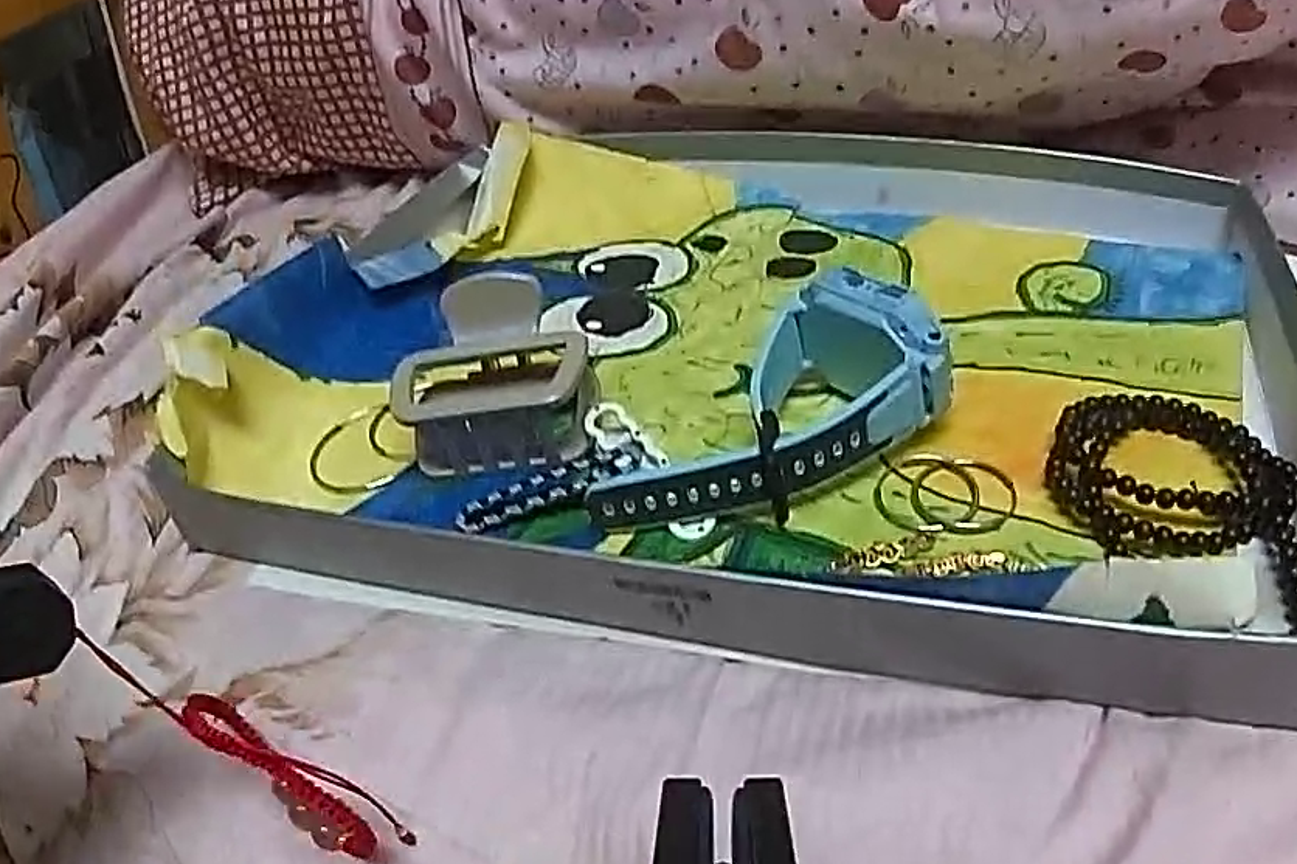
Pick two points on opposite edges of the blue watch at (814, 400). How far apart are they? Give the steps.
Actual size ≈ 9.3 cm
Edges: (672, 522), (928, 304)
Apparent size = √((928 − 672)² + (522 − 304)²) = 336 px
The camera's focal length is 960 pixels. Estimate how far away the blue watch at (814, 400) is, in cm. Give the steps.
Depth = focal length × actual size ÷ apparent size = 960 × 9.3 ÷ 336 = 26.6 cm
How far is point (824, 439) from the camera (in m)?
0.246
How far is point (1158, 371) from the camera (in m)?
0.291
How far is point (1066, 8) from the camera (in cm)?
28.9
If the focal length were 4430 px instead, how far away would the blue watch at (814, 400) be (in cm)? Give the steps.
Depth = focal length × actual size ÷ apparent size = 4430 × 9.3 ÷ 336 = 122.6 cm
